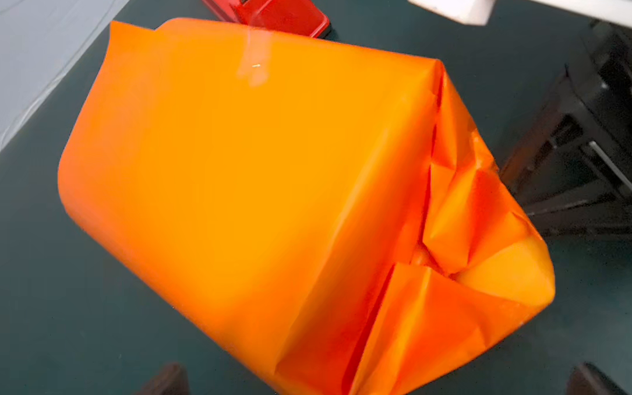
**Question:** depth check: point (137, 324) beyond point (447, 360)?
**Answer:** yes

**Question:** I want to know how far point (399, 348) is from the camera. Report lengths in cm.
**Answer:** 15.8 cm

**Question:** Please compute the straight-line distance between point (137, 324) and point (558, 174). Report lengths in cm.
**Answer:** 27.4 cm

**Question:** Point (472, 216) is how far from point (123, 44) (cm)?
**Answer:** 23.4 cm

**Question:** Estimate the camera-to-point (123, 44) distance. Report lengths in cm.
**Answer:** 26.3 cm

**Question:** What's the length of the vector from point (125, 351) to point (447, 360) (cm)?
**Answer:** 21.9 cm

